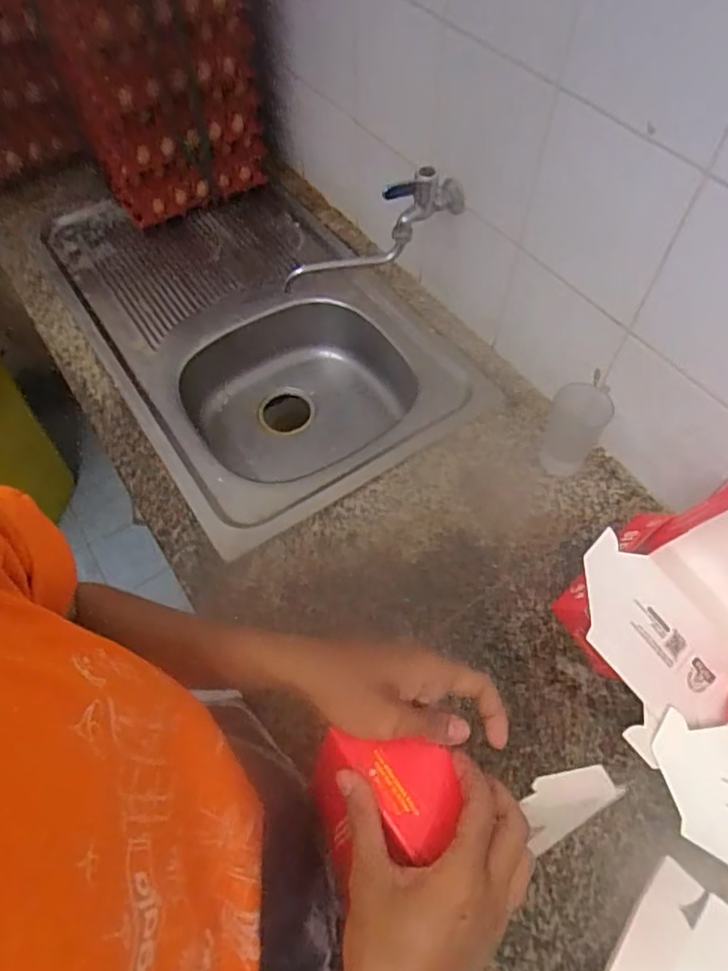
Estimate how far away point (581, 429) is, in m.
0.794
